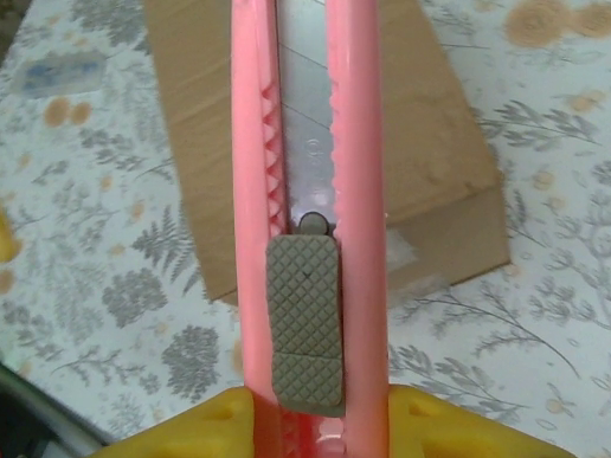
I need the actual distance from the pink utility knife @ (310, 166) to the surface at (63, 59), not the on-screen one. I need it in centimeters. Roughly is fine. 60 cm
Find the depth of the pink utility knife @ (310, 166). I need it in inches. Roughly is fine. 3 in
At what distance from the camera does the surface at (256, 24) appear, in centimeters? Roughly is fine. 8 cm
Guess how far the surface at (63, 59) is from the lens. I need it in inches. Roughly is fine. 22 in
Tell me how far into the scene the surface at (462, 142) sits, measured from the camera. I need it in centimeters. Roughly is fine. 18 cm
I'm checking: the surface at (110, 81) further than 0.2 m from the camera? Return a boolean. True
